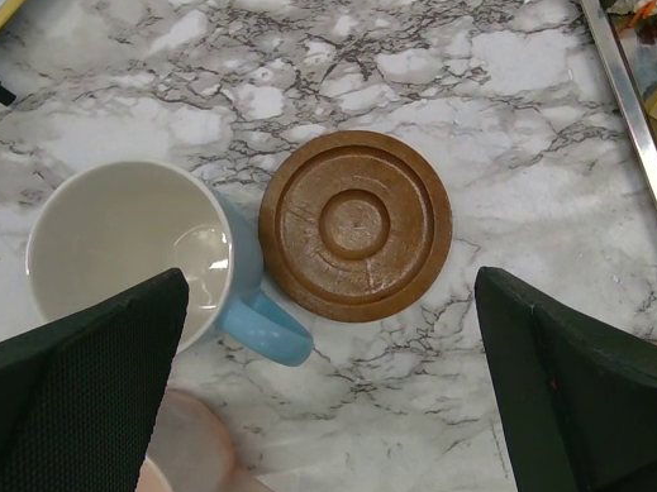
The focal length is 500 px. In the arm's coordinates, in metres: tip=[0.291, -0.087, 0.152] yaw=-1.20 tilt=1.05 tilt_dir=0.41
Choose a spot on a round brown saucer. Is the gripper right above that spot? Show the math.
Round brown saucer: pixel (355, 225)
Where the gripper would land: (354, 291)
Error right in the image ≈ 0.001 m
Error up in the image ≈ 0.037 m
Image right, in the arm's axes = (cos(yaw), sin(yaw)) = (cos(-1.20), sin(-1.20)) = (0.362, -0.932)
Image up, in the arm's axes = (-sin(yaw), cos(yaw)) = (0.932, 0.362)
Move = error right × image right + error up × image up = 0.001 × (0.362, -0.932) + 0.037 × (0.932, 0.362) = (0.035, 0.012) m
Target = tip + move = (0.291, -0.087) + (0.035, 0.012) = (0.326, -0.075) m
Distance to move = √(0.035² + 0.012²) = 0.037 m
Lined up (within 0.02 m)? 0.037 ≥ 0.02, so no
